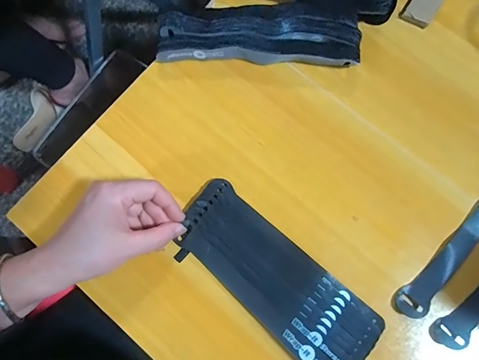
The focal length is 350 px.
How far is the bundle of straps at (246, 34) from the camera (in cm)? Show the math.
Edges: (159, 32), (360, 36)
Actual size ≈ 20.5 cm
Size in pixels = √((360 − 159)² + (36 − 32)²) = 201 px
Depth = focal length × actual size ÷ size in pixels = 350 × 20.5 ÷ 201 = 35.7 cm
